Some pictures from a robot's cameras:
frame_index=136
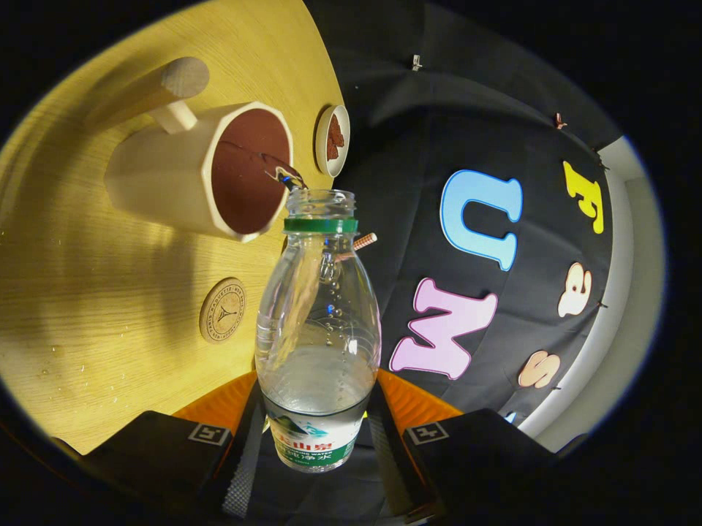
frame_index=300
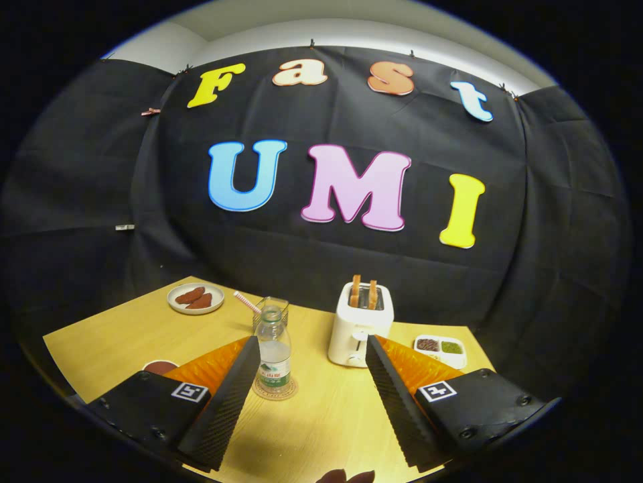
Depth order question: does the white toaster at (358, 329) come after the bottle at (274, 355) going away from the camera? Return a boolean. True
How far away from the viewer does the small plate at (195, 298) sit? 61.6 cm.
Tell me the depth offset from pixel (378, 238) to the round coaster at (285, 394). -38.9 cm.
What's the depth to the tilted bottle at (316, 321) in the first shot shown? 9.0 cm.
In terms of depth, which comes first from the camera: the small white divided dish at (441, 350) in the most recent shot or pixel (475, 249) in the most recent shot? The small white divided dish at (441, 350) in the most recent shot.
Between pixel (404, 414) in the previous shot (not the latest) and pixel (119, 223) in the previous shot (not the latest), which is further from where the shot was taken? Pixel (119, 223) in the previous shot (not the latest).
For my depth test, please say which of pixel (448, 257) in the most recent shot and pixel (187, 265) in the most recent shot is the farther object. Pixel (187, 265) in the most recent shot.
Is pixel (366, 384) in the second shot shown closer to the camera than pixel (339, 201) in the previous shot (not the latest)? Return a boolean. False
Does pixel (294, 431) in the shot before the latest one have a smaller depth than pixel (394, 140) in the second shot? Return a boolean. True
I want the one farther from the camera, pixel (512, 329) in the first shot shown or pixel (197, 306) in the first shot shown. Pixel (512, 329) in the first shot shown.
